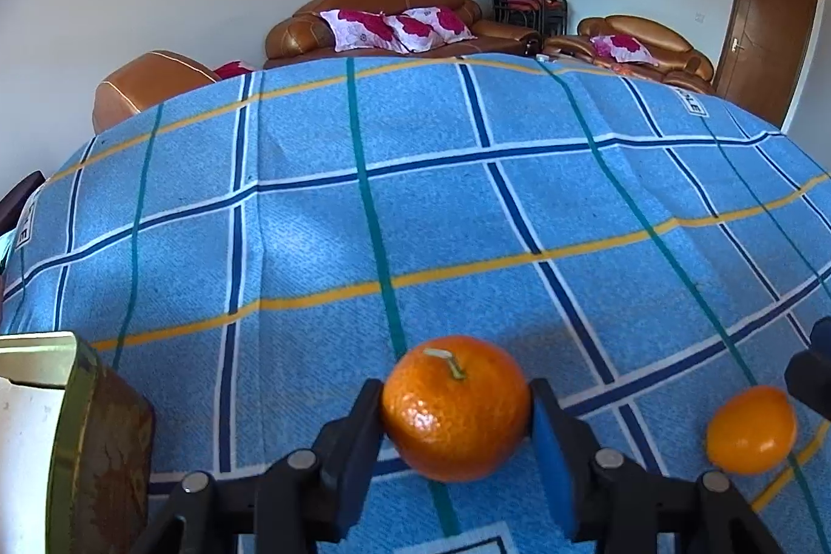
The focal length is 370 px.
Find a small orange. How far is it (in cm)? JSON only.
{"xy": [458, 395], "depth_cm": 9.4}
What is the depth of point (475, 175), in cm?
21.1
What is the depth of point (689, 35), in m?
2.444
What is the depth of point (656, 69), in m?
2.402
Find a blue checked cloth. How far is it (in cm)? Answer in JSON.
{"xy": [252, 245], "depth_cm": 17.4}
